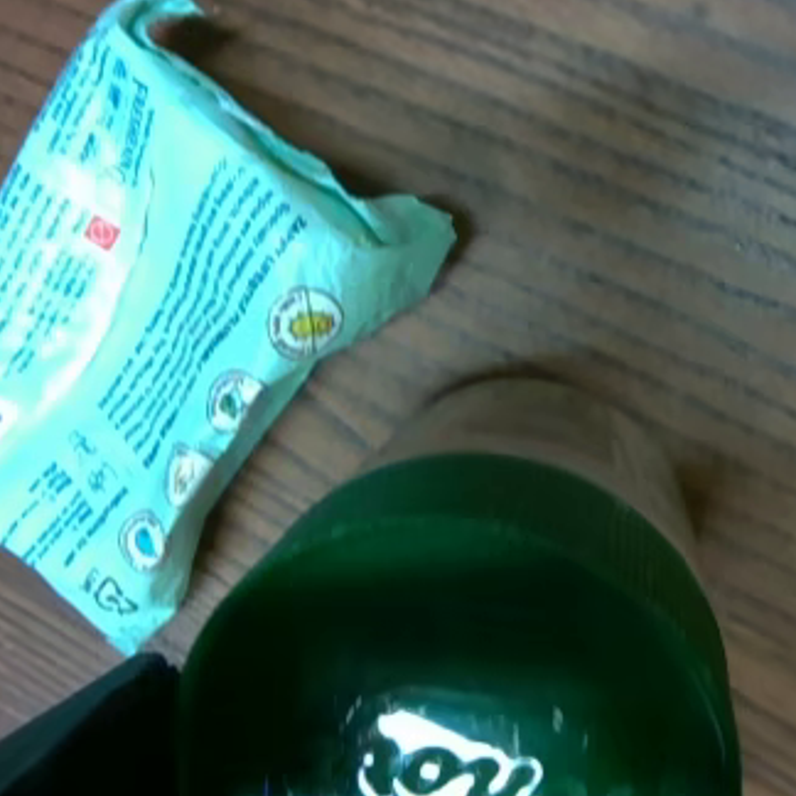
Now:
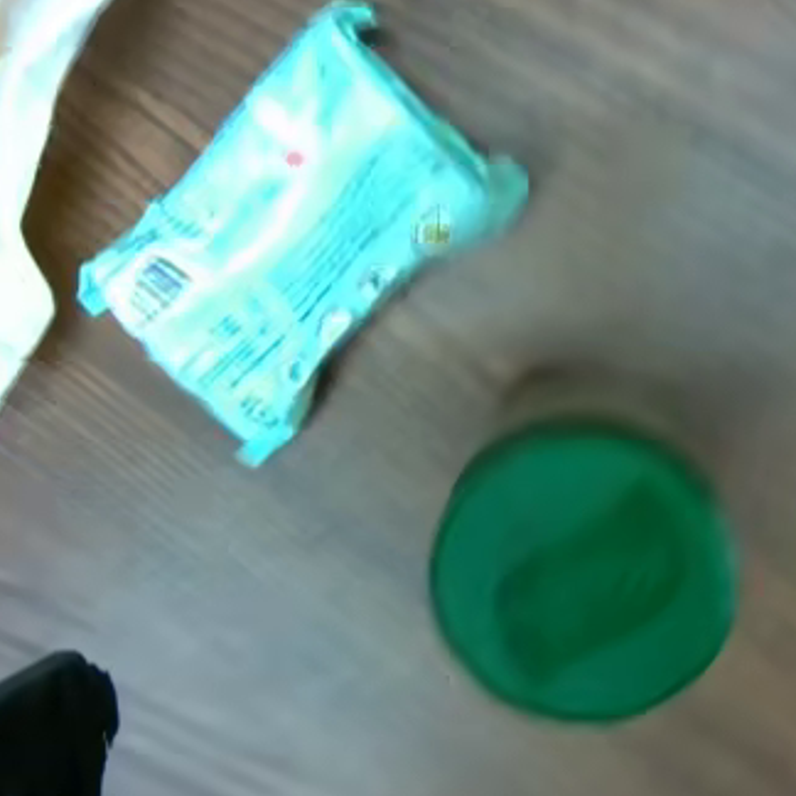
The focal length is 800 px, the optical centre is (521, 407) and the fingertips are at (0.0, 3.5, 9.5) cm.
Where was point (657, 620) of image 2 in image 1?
out of view
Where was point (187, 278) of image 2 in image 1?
out of view
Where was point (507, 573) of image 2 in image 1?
out of view
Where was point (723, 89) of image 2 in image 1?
[731, 52]
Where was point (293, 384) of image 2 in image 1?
[144, 555]
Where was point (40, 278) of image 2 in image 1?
out of view
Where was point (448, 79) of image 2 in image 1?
[324, 85]
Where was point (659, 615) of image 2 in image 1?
out of view
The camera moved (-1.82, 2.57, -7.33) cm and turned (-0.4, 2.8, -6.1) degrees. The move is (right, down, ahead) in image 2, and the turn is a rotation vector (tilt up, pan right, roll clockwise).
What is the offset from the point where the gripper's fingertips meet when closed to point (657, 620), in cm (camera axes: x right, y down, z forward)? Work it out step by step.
Same point in image 1: out of view, so can't triangulate
Estimated depth ≈ 16.3 cm
Right of the camera = (x - centre x) * depth / focal length = (657 - 521) * 16.3 / 800 = 2.8 cm
Down from the camera = (y - centre y) * depth / focal length = (620 - 407) * 16.3 / 800 = 4.3 cm
Offset = (right, down, depth) - fingertips = (2.8, 4.3, 16.3) - (0.0, 3.5, 9.5) = (2.8, 0.8, 6.8) cm
Between the fingers? no
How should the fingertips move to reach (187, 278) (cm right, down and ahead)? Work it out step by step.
Same point in image 1: out of view, so can't triangulate
Estimated depth ≈ 22.6 cm
Right of the camera = (x - centre x) * depth / focal length = (187 - 521) * 22.6 / 800 = -9.4 cm
Down from the camera = (y - centre y) * depth / focal length = (278 - 407) * 22.6 / 800 = -3.6 cm
Offset = (right, down, depth) - fingertips = (-9.4, -3.6, 22.6) - (0.0, 3.5, 9.5) = (-9.4, -7.1, 13.1) cm
Between the fingers? no
